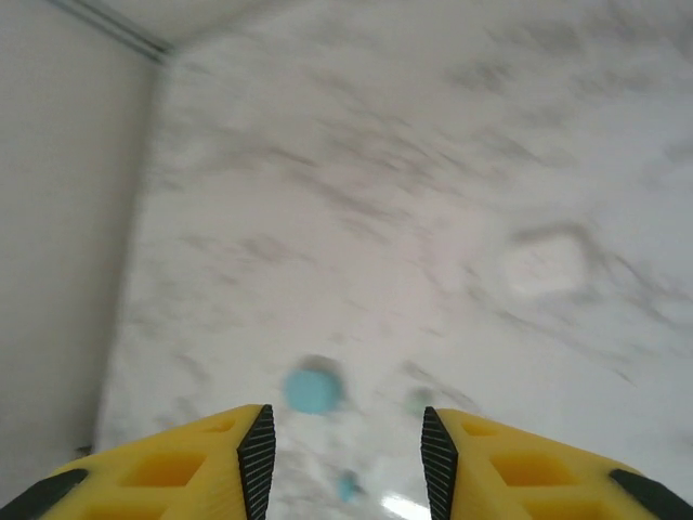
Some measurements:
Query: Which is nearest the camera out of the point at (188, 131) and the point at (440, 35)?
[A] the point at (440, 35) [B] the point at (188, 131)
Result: [A]
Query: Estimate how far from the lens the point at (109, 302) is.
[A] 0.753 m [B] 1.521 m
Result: [A]
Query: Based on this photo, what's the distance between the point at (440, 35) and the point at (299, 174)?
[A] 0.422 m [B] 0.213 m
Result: [B]
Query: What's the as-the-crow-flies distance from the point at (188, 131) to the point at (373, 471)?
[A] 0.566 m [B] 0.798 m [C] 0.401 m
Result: [A]
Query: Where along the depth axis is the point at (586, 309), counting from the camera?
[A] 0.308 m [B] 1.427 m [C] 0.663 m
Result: [A]
